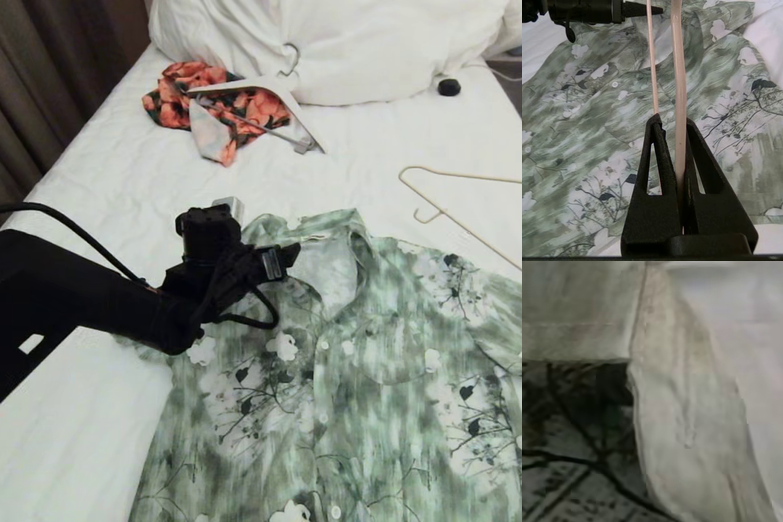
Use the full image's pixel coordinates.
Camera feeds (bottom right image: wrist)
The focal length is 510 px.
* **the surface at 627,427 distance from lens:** 15.1 cm.
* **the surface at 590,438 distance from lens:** 14.8 cm.
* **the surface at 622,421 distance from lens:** 15.1 cm.
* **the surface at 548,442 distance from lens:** 14.4 cm.
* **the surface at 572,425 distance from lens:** 14.7 cm.
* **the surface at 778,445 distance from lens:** 17.9 cm.
